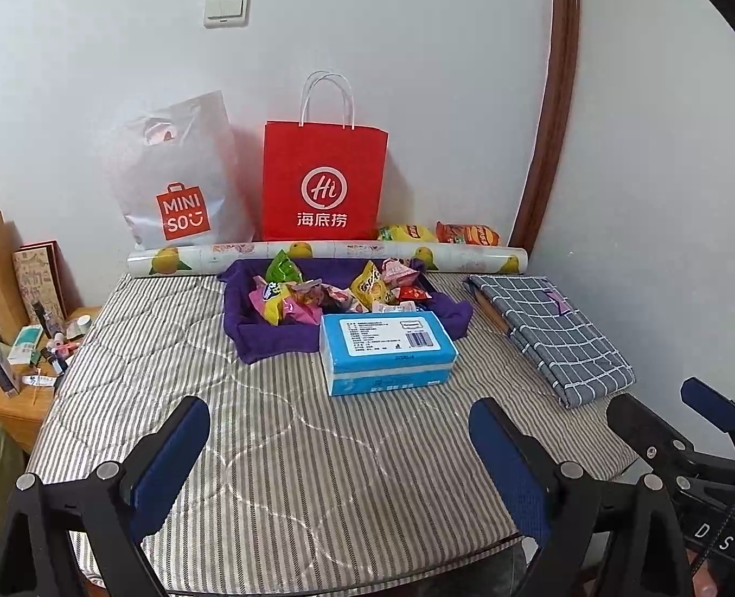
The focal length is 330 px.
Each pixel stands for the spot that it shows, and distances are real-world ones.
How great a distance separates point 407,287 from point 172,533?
49.1cm

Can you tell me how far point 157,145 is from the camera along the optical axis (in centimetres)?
42.2

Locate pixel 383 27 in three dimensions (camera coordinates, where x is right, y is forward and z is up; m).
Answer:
(0.047, 0.522, 0.561)

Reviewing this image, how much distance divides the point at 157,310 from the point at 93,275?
41.5 cm

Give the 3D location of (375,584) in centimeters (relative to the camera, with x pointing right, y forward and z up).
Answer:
(1.3, 20.7, -24.4)

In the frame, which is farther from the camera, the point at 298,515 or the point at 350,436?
the point at 350,436

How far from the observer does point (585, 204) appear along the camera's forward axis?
671 mm

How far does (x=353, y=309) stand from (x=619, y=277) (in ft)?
1.967

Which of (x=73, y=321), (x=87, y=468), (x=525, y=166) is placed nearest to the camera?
(x=87, y=468)

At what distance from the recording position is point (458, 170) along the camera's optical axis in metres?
0.762

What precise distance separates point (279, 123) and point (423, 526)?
611 millimetres

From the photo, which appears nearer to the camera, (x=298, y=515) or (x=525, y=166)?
(x=298, y=515)

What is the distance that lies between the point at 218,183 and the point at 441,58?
546mm

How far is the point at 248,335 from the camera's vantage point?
15.84 inches

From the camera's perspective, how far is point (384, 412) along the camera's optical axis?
1.204 feet

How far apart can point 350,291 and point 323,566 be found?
42.6 cm

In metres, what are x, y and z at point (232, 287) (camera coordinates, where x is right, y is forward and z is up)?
(-0.200, 0.468, 0.017)

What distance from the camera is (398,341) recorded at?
1.281 feet

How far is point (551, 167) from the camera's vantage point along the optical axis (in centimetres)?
75.2

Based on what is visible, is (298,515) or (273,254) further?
(273,254)

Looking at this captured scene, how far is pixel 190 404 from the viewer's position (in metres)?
0.093

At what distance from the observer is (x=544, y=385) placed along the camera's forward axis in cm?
43.8

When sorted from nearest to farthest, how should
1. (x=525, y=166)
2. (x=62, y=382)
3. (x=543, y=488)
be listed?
(x=543, y=488) → (x=62, y=382) → (x=525, y=166)
